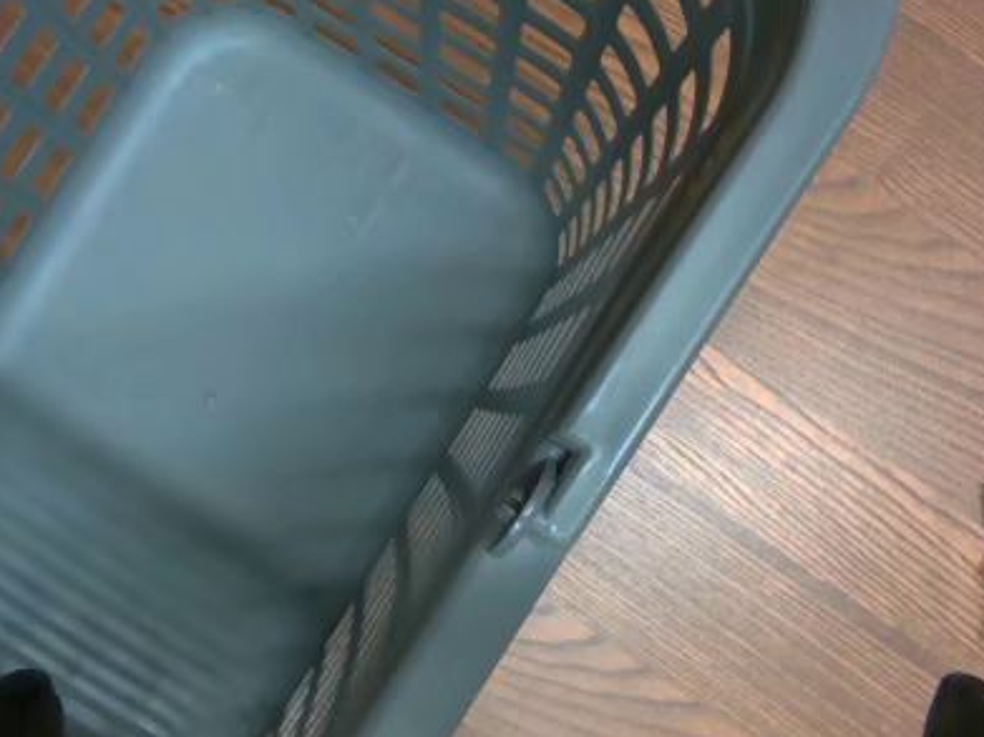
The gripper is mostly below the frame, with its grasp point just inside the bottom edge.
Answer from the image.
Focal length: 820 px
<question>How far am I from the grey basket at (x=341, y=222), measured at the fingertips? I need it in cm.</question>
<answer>around 35.9 cm</answer>
